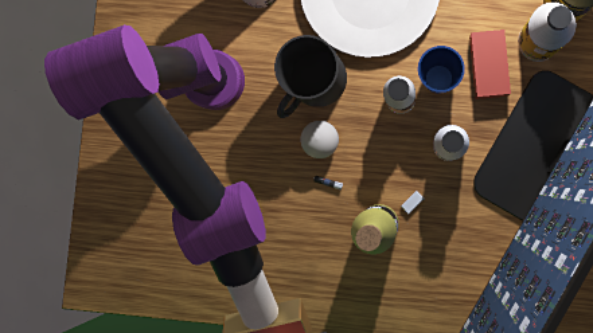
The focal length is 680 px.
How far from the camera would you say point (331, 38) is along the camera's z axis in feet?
3.391

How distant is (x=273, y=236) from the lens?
41.94 inches

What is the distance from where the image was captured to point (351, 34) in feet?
3.404

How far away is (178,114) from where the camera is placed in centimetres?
109.4

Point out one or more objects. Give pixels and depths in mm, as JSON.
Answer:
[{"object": "bottle", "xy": [374, 228], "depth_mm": 808}]

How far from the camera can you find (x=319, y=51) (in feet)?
3.450

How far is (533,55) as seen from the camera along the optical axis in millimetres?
964
